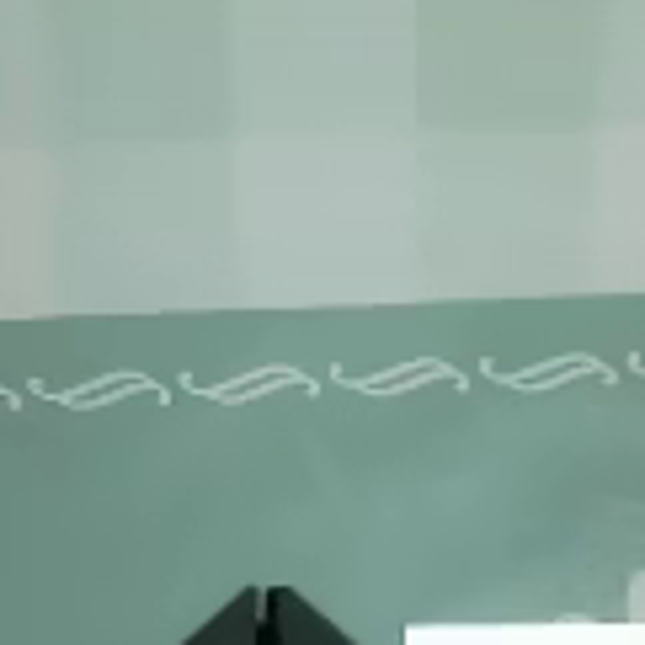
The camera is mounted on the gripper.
Q: Depth-wise, which is further back, the spot at pixel (615, 626) or the spot at pixel (13, 178)? Reply in plain English.
A: My answer is the spot at pixel (615, 626).
Q: Need depth of the spot at pixel (13, 610) from the camera. Report lengths in centimetres. Reply in plain English.
A: Its depth is about 31.9 centimetres.
Q: distance camera the spot at pixel (269, 610)
Report lengths in centimetres. Reply in plain English.
A: Around 18.3 centimetres.
Q: What's the camera's distance to the spot at pixel (295, 418), in centimetres? Reply in plain English.
A: Somewhere near 31.0 centimetres.
Q: From where this photo was taken, how far away is the spot at pixel (391, 199), in centimetres? Reply in plain English.
A: 29.4 centimetres, roughly.
Q: Based on this photo, what's the distance between the spot at pixel (413, 525) and the spot at pixel (13, 178), in centimetres? Reply in plain English.
A: 13.6 centimetres or so.
